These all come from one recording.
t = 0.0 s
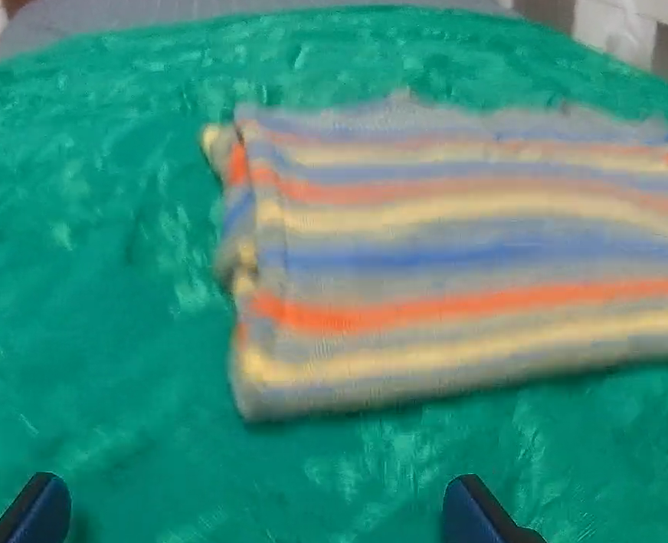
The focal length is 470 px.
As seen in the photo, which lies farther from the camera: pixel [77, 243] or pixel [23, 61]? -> pixel [23, 61]
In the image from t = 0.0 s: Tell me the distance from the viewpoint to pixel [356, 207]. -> 8.3 inches
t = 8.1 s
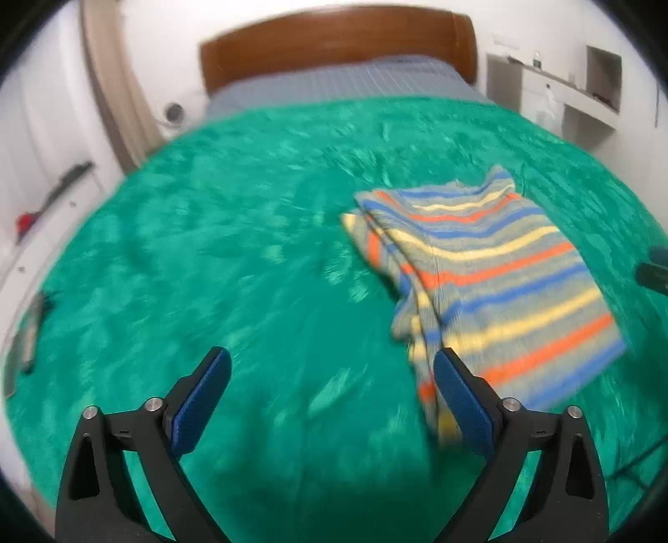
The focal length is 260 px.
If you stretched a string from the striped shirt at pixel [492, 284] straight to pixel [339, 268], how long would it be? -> 4.9 inches
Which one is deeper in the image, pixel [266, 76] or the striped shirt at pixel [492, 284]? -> pixel [266, 76]
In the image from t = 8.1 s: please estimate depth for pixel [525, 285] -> 6.1 inches
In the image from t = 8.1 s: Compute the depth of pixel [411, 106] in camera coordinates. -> 25.1 inches
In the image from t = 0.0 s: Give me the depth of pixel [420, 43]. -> 22.3 inches
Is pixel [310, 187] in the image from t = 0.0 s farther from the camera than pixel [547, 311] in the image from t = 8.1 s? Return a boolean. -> true
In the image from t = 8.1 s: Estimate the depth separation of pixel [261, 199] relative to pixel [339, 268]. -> 3.8 inches
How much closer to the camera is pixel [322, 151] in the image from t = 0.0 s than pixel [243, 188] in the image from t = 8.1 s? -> 2.9 inches
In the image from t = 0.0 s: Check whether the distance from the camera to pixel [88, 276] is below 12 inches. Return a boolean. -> true
